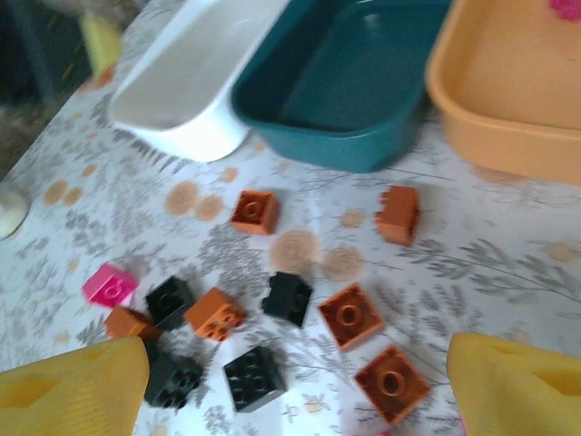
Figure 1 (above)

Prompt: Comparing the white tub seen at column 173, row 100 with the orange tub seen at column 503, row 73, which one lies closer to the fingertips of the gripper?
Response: orange tub

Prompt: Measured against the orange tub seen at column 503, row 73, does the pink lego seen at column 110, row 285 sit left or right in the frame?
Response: left

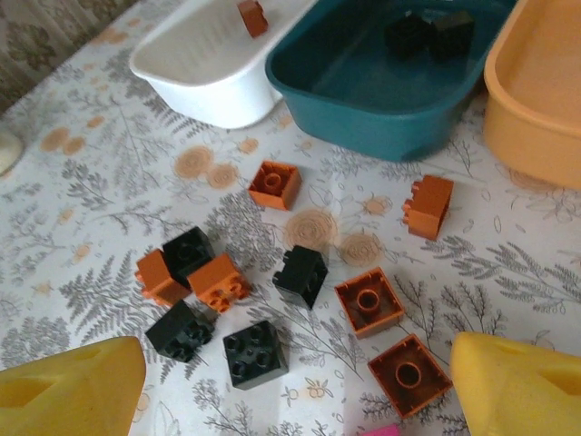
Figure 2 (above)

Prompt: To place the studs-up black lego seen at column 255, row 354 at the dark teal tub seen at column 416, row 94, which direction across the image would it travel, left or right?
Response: right

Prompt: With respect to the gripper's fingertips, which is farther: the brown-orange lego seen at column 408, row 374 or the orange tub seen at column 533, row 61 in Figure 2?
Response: orange tub

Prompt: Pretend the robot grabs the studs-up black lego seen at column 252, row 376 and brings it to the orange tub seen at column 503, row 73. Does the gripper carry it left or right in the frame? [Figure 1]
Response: right

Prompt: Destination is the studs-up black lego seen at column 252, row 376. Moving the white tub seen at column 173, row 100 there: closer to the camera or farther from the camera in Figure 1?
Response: closer

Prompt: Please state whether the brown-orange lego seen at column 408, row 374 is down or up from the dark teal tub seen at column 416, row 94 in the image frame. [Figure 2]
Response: down

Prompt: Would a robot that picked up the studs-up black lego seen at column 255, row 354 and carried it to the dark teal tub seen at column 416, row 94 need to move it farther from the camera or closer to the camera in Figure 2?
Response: farther

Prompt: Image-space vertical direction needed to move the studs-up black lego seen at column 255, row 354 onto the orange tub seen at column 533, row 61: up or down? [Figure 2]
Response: up

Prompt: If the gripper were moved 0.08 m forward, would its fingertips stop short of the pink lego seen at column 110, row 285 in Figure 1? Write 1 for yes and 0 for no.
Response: 1

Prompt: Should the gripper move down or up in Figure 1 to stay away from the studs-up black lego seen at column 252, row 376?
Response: up

